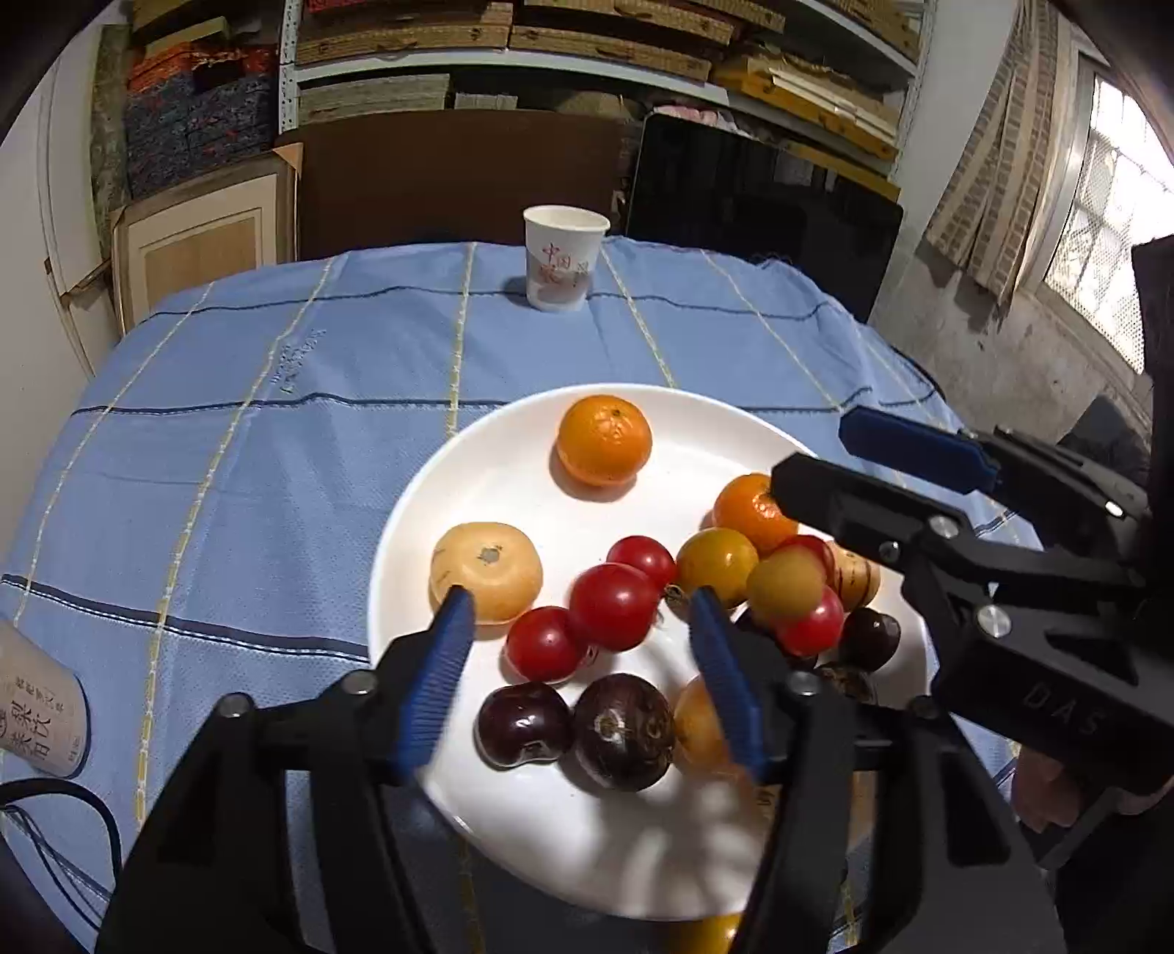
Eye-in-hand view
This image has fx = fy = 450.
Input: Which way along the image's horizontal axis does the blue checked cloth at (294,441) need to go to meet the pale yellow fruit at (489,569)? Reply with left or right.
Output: right
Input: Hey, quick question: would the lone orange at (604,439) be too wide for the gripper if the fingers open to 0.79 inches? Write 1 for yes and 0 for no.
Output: 1
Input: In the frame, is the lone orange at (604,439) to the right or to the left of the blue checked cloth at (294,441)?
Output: right
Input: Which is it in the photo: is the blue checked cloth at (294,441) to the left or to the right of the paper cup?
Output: left
